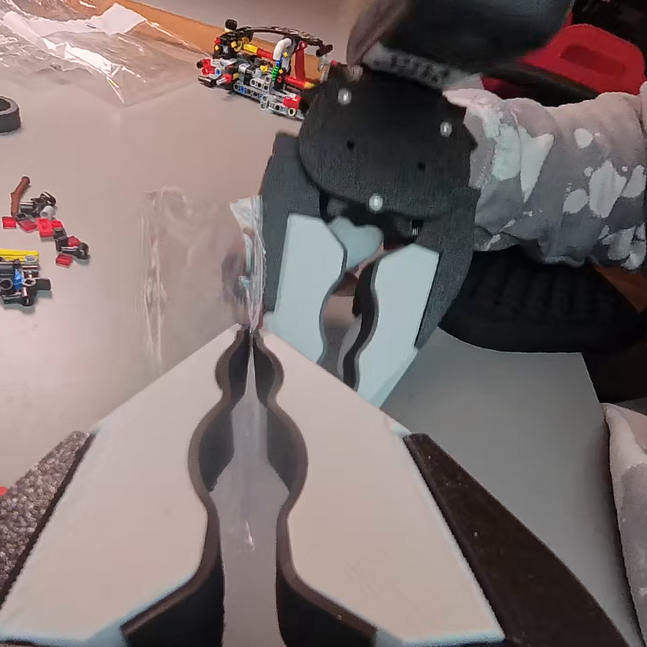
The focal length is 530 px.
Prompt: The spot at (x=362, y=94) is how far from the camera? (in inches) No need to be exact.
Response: 9 in

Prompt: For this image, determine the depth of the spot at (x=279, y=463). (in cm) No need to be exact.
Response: 11 cm

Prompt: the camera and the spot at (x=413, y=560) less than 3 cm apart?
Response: Nope

